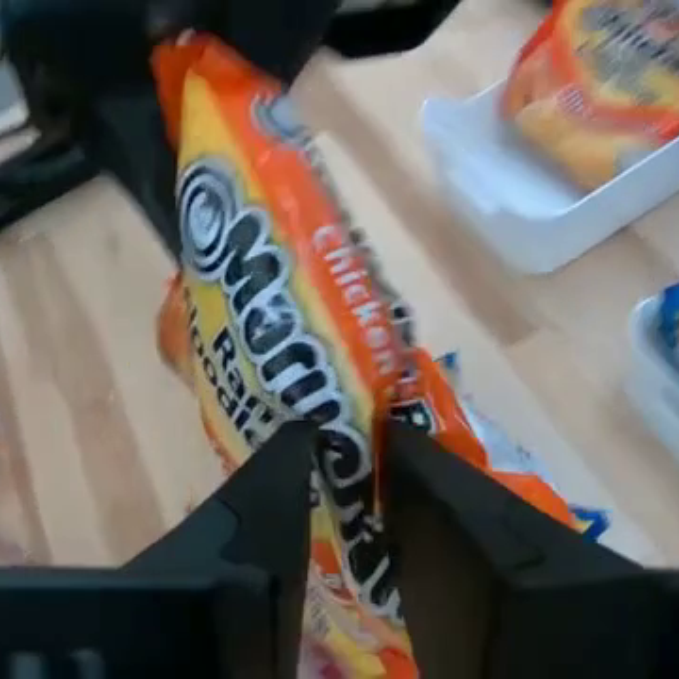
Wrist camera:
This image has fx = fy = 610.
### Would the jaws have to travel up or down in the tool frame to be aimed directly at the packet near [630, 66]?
It's up in the gripper's frame.

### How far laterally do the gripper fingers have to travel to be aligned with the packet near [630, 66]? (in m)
0.209 metres to the right or so.

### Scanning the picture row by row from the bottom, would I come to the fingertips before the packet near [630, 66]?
Yes.

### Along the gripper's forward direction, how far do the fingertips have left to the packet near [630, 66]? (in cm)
32.7 centimetres in the pointing direction.

